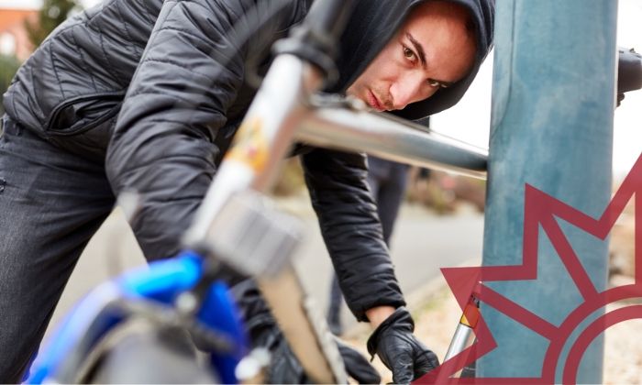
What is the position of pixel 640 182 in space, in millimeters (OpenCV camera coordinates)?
(528, -16, 1218)

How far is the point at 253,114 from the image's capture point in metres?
0.76

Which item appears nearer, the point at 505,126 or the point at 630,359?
the point at 505,126

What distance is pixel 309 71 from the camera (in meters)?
0.74

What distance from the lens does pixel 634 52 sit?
142 centimetres

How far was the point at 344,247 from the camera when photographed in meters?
1.61

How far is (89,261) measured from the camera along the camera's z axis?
5.05 metres

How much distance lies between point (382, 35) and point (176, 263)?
700 millimetres

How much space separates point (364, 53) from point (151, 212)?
22.6 inches

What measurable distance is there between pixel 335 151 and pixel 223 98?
2.26ft

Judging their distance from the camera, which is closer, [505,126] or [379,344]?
[505,126]

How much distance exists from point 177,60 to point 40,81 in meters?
0.63

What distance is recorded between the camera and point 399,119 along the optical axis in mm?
952

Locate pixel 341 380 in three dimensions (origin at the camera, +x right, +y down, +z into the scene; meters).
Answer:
(0.02, 0.22, 0.86)

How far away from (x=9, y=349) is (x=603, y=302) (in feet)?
3.90

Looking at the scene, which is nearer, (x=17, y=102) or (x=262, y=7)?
(x=262, y=7)

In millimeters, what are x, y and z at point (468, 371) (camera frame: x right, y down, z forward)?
(250, 305, 1253)

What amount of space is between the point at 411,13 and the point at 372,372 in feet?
2.04

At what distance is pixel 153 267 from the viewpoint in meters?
0.74

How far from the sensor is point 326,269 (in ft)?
18.6

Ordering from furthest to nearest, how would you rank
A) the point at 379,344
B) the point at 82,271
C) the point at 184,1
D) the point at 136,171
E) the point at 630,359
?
the point at 82,271
the point at 630,359
the point at 379,344
the point at 184,1
the point at 136,171

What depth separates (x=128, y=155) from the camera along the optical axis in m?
0.92

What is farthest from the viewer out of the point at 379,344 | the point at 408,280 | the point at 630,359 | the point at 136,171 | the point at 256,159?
the point at 408,280
